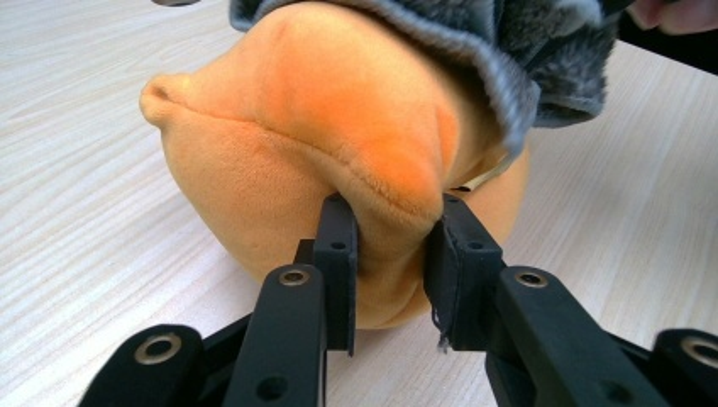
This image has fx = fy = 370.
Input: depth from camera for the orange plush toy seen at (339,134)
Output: 0.092 m from the camera.
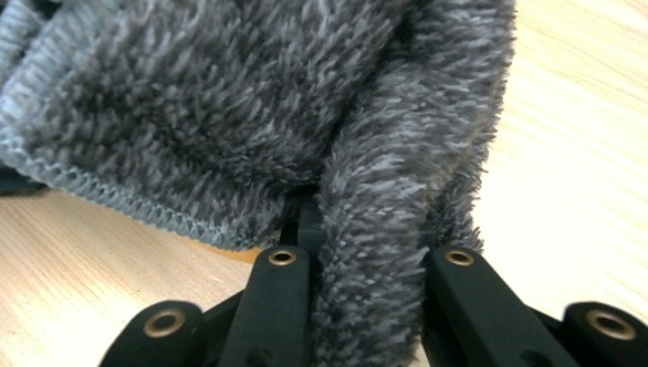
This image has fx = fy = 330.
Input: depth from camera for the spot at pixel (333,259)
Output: 0.075 m from the camera.
